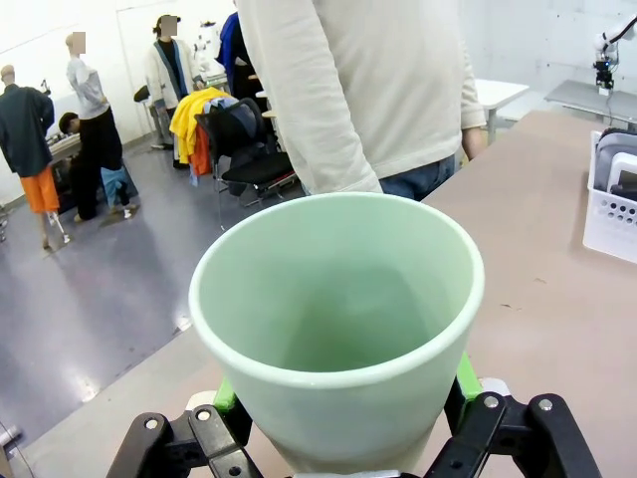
[request] Quick check: how far is pixel x=562, y=80 from pixel x=440, y=321? Measure in feet.
[reply] 11.7
[request] If I'm looking through this camera, how far away is pixel x=608, y=291? Measure in feet.
[reply] 0.9
[request] When you look at this photo, can you tell me which of the two, pixel x=217, y=226 or pixel x=91, y=221, is positioned farther away from the camera that took it?
[reply] pixel x=91, y=221
[request] Work out which of pixel x=207, y=286 and pixel x=71, y=67 is closer to the camera.
[reply] pixel x=207, y=286
[request] Please compare pixel x=440, y=321 and pixel x=562, y=80 and say which is nearer to the camera.
[reply] pixel x=440, y=321
[request] What's the length of the vector from pixel x=71, y=67 to pixel x=217, y=226? Measure in feet.
[reply] 5.5
